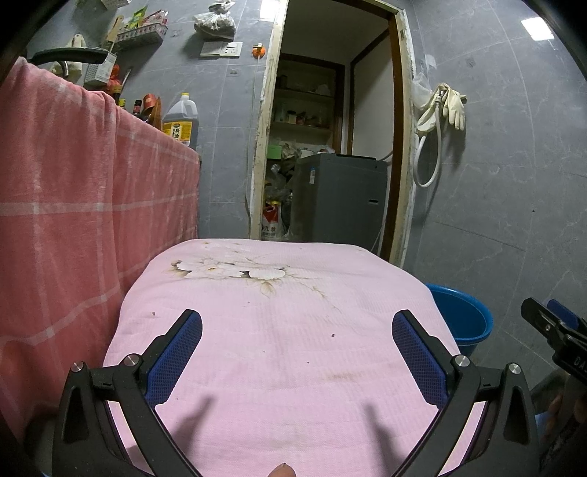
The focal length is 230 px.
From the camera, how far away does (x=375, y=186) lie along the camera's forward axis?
4.452 feet

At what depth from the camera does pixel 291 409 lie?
0.399ft

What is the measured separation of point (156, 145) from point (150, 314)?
31.5 centimetres

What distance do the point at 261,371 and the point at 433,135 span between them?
114.4 cm

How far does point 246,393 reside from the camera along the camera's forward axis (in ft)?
0.43

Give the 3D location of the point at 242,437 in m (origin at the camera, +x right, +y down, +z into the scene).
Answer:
(-0.031, 0.112, 0.095)

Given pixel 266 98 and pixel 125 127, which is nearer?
pixel 125 127

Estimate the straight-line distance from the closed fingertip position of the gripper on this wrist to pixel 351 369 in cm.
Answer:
8.2

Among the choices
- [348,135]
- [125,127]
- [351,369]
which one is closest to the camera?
[351,369]

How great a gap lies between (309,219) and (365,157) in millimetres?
538

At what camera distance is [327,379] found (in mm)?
147

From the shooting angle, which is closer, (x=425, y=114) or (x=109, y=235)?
(x=109, y=235)

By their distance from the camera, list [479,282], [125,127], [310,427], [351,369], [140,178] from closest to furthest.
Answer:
[310,427], [351,369], [125,127], [140,178], [479,282]

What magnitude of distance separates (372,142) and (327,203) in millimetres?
751

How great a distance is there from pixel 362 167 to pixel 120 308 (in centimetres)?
138.2

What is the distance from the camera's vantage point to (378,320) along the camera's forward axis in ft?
0.75

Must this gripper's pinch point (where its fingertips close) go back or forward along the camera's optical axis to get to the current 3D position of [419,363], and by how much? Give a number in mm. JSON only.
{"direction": "back", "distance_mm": 54}

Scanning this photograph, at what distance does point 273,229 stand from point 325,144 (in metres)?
1.06

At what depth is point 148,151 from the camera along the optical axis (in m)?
0.30

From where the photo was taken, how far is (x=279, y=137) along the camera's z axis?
1.98 meters

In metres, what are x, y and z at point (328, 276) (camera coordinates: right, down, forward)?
(0.049, 0.042, 0.325)

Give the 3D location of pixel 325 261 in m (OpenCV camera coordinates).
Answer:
(0.057, 0.026, 0.425)

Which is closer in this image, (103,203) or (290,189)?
(103,203)

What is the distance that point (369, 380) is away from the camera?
146 mm

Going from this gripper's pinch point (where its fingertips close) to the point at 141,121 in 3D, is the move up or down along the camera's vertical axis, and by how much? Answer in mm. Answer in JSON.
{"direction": "up", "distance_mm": 236}

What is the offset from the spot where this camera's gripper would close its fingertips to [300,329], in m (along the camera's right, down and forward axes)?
(0.006, 0.043, 0.073)

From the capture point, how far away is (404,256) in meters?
1.07
